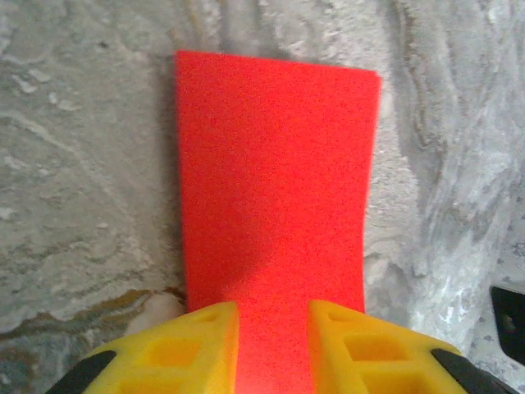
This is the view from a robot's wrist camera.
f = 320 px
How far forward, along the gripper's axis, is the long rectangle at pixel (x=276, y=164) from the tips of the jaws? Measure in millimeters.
24
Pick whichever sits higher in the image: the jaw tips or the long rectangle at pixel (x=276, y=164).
The long rectangle at pixel (x=276, y=164).
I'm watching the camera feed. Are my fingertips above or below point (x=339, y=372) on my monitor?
Above.
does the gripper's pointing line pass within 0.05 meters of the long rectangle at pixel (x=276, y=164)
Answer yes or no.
Yes.
